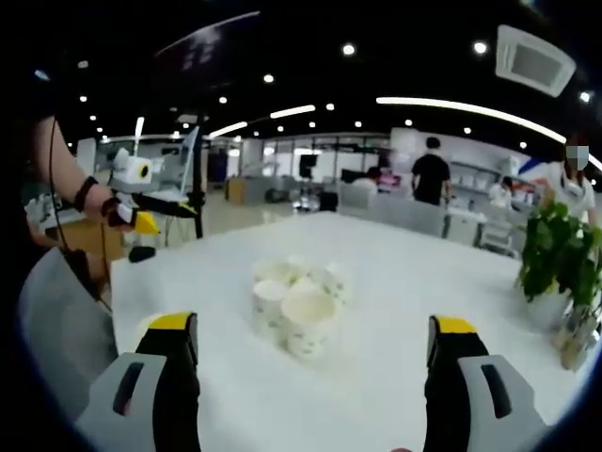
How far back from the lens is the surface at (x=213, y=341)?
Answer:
24.2 centimetres or so.
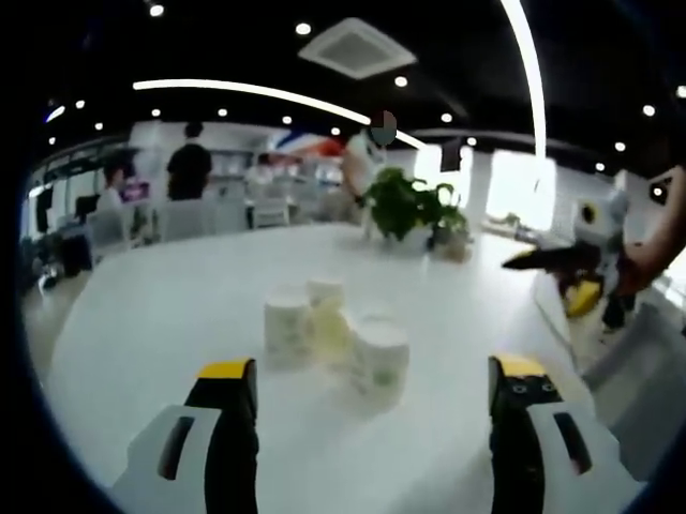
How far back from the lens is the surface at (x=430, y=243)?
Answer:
86.3 centimetres or so.
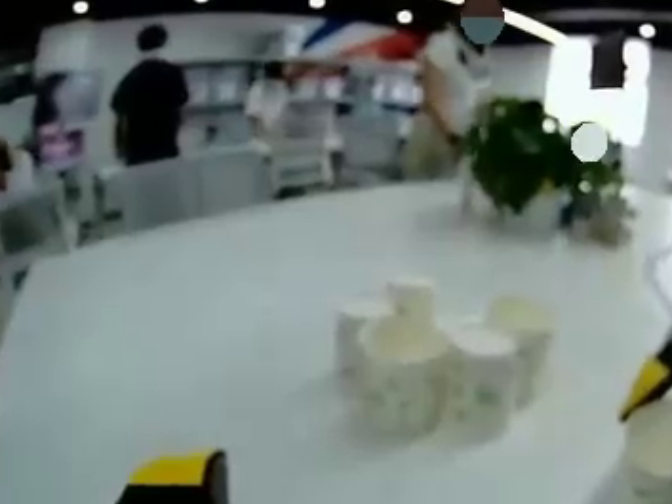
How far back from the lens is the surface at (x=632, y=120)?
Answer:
408.7 centimetres or so.
